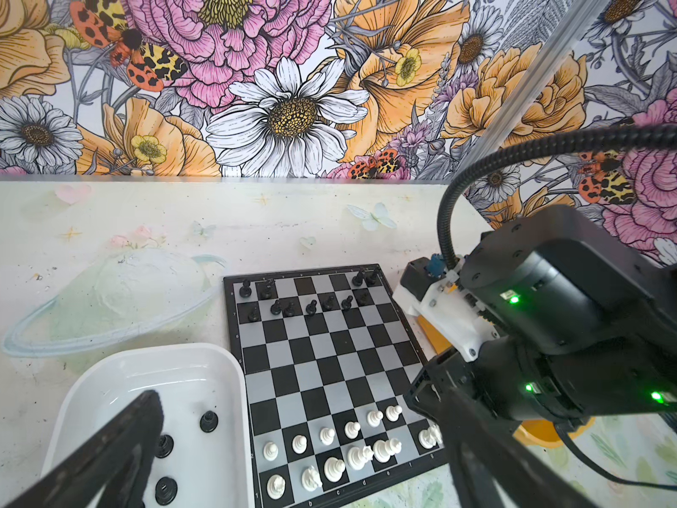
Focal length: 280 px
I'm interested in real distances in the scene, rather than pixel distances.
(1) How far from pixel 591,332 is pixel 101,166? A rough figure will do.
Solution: 0.71 m.
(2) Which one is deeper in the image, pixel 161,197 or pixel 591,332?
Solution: Pixel 161,197.
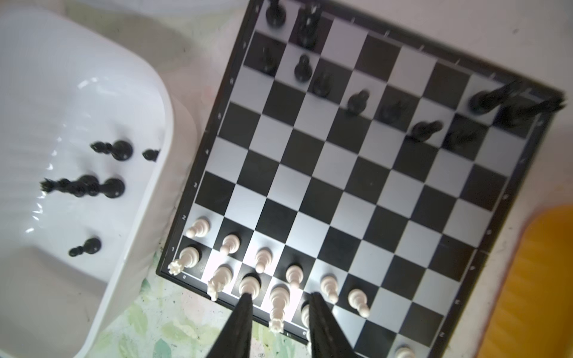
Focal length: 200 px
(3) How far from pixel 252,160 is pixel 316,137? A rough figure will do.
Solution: 0.06 m.
